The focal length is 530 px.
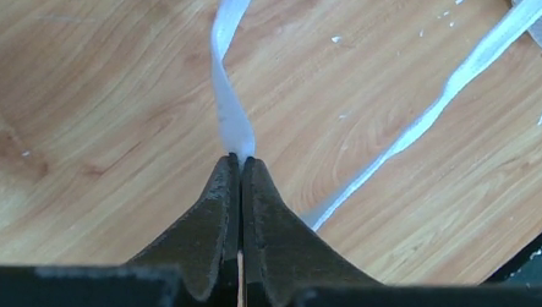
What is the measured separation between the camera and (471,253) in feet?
1.184

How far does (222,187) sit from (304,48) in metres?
0.123

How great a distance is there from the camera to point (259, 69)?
0.222m

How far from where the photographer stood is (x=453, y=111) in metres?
0.287

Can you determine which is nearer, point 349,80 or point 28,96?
point 28,96

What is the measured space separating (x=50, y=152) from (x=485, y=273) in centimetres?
30.5

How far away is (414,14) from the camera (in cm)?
24.3

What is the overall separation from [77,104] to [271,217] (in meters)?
0.121

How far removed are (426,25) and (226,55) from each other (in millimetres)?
101

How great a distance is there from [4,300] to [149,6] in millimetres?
170

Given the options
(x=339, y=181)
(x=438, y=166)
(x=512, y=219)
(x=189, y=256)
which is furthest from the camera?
(x=512, y=219)

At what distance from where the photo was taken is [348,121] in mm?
257

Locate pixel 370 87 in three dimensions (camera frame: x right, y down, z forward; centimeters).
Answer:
(4.7, -3.2, 25.3)

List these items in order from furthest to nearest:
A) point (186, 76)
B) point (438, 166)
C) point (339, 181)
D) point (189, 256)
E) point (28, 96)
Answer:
point (438, 166) → point (339, 181) → point (186, 76) → point (28, 96) → point (189, 256)

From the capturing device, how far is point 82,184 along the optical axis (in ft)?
0.695

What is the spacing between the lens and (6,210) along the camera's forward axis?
203 mm

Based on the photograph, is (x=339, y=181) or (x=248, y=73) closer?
(x=248, y=73)

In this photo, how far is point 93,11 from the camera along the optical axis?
18.0 centimetres

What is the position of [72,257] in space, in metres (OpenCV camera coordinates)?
(-0.085, 0.044, 0.226)

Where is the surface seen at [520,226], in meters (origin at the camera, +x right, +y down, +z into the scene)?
(0.169, 0.049, 0.372)

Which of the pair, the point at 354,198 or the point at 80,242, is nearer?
the point at 80,242

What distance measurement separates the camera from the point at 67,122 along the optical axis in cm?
19.7

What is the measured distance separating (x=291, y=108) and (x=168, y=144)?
0.058m
